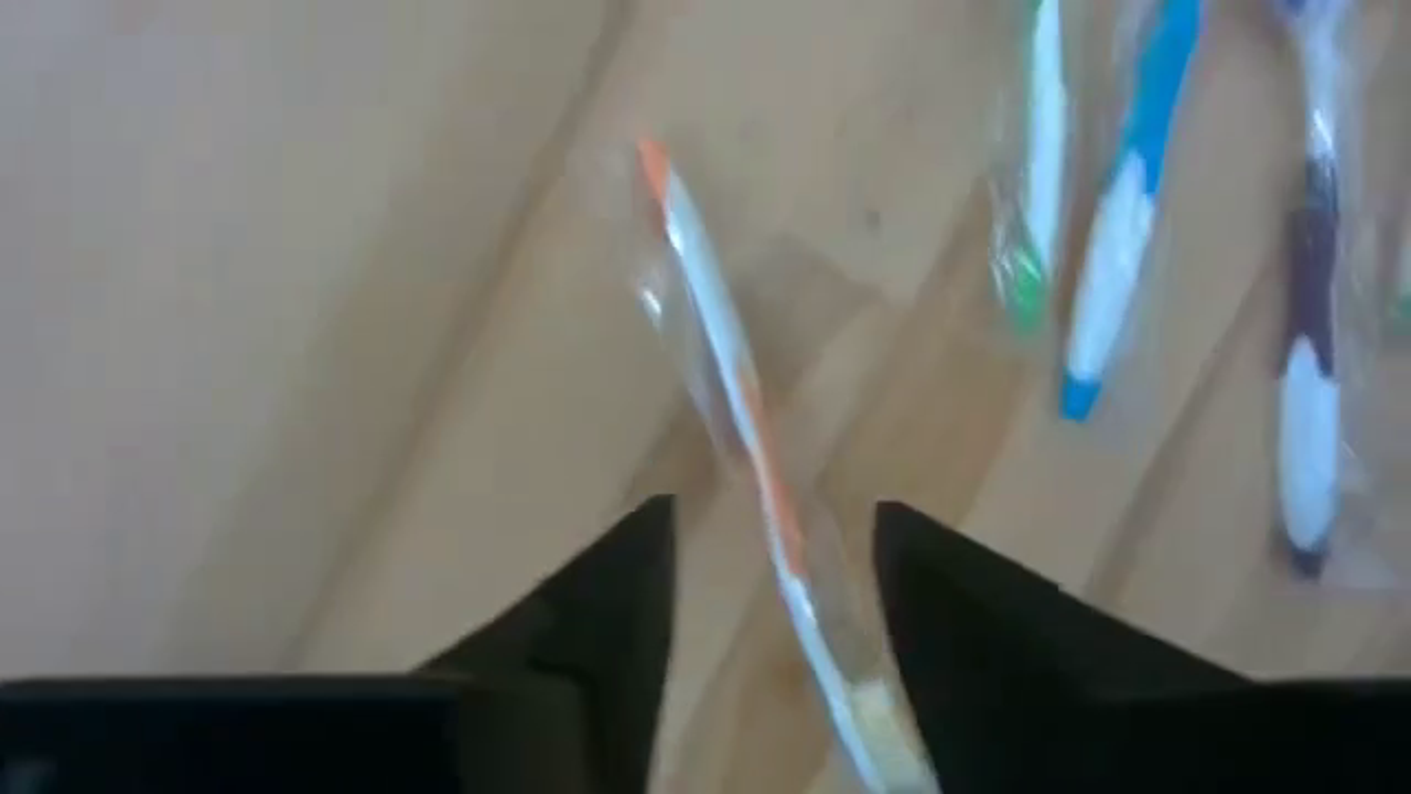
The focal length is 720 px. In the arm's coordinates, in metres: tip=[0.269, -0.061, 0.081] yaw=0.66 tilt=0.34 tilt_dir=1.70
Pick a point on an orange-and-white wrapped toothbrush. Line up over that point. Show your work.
Orange-and-white wrapped toothbrush: pixel (739, 409)
Where the gripper would land: (697, 459)
Offset right in the picture ≈ 0.010 m
Offset up in the picture ≈ 0.013 m
Picture right, in the arm's axes = (cos(yaw), sin(yaw)) = (cos(0.66), sin(0.66)) = (0.790, 0.613)
Picture up, in the arm's axes = (-sin(yaw), cos(yaw)) = (-0.613, 0.790)
Move = offset right * picture right + offset up * picture up = 0.010 * (0.790, 0.613) + 0.013 * (-0.613, 0.790) = (0.000, 0.016) m
Target = tip + move = (0.269, -0.061) + (0.000, 0.016) = (0.269, -0.045) m
Length of the move = sqrt(0.000^2 + 0.016^2) = 0.016 m
Lined up before moving (within 0.02 m)? 0.016 < 0.02, so yes
